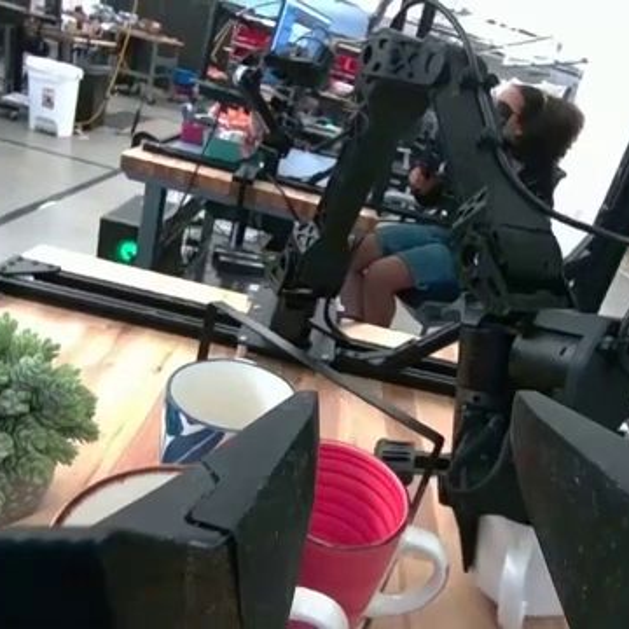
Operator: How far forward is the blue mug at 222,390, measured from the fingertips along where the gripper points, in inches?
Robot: 9.4 in
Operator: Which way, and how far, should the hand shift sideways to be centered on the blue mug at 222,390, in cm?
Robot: Left: 11.0 cm
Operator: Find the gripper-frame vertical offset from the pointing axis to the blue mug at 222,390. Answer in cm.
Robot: Down: 11.7 cm
